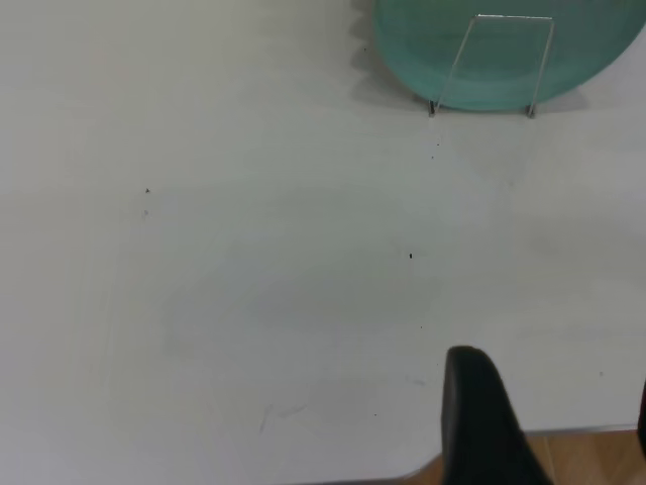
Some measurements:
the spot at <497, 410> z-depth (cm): 10.1
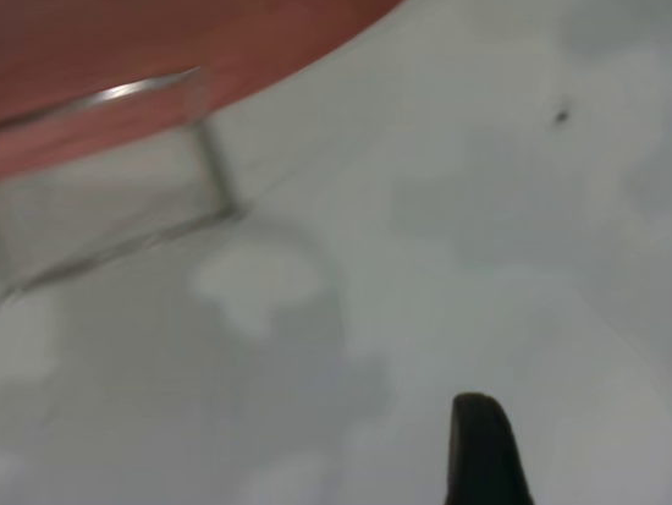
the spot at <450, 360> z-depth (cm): 32.1
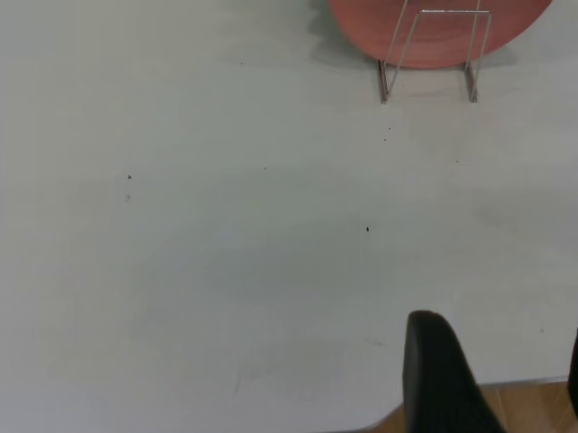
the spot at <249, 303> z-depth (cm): 44.5
